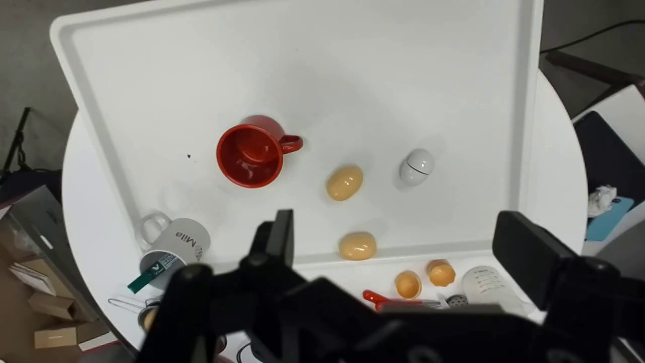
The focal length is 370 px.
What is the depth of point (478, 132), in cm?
55.6
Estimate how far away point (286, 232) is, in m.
0.136
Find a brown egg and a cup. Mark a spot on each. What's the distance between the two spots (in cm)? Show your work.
Brown egg: pixel (343, 183), depth ≈ 55.8 cm
Cup: pixel (182, 241), depth ≈ 60.0 cm
Difference in the image plane ≈ 27.6 cm
Depth difference = 60.0 - 55.8 = 4.2 cm
Total distance = √(difference in the image plane² + depth difference²) = √(27.6² + 4.2²) = 27.9 cm
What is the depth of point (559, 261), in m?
0.123
